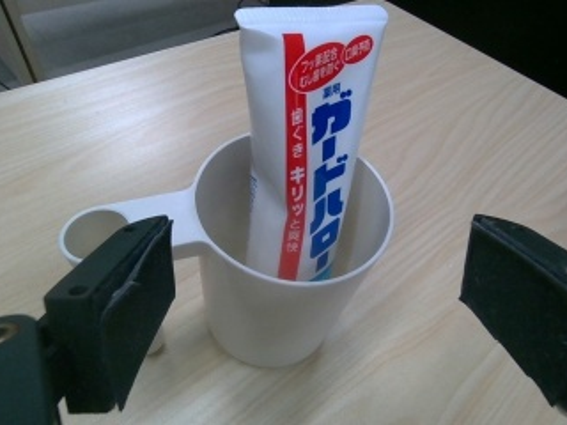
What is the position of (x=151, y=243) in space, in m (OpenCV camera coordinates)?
(-0.028, 0.007, 0.083)

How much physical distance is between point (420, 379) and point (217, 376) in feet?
0.351

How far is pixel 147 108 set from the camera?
1.029ft

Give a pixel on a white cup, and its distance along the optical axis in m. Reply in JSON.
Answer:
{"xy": [296, 293], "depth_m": 0.124}

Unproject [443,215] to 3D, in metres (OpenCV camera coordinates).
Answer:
(0.117, 0.002, 0.282)

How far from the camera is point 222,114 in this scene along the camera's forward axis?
0.323 m

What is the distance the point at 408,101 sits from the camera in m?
0.371

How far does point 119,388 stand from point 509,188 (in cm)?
32.6

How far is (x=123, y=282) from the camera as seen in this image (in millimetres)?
72

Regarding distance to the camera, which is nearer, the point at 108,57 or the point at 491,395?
the point at 491,395

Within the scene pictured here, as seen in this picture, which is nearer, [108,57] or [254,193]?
[254,193]

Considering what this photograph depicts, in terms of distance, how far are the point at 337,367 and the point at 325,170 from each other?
11.6 cm

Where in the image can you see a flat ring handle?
(96, 232)

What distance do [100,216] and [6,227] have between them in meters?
0.145

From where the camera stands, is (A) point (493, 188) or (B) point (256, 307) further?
(A) point (493, 188)

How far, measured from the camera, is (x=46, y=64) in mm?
1410

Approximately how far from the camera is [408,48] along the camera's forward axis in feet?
1.446

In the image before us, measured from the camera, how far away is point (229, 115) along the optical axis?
32.2cm

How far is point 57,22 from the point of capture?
4.682ft
